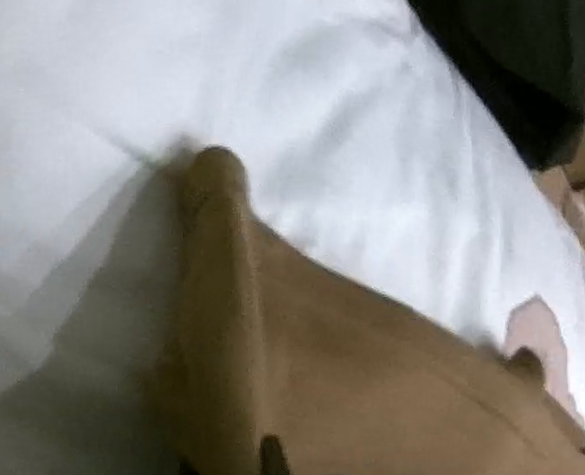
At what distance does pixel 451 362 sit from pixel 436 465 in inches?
1.29

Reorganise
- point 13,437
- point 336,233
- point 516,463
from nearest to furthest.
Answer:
point 13,437
point 336,233
point 516,463

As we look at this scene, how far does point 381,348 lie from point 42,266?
0.099m

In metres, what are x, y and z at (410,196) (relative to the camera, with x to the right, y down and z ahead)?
(0.044, -0.016, 0.236)

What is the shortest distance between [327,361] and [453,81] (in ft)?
0.585

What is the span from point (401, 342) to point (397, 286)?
0.033m

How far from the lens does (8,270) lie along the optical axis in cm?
11.0

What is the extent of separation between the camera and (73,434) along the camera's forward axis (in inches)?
4.59

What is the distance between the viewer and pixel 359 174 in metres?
0.216

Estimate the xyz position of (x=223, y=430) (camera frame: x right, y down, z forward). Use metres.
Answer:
(-0.013, 0.037, 0.116)

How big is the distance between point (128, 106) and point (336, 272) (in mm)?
75

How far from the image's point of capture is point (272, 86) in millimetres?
183

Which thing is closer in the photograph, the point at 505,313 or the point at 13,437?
the point at 13,437

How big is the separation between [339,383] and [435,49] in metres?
0.184

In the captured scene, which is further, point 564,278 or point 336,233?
point 564,278

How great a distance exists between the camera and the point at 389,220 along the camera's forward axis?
0.222 metres

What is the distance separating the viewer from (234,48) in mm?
163

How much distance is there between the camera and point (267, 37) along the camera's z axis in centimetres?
17.9

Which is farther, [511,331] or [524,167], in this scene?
[524,167]

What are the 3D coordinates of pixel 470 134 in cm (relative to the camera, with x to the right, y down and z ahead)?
(8.3, -4.9, 28.5)

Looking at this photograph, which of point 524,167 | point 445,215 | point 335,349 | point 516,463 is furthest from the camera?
point 524,167

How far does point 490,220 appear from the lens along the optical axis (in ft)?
0.909

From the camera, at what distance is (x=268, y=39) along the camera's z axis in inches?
7.03
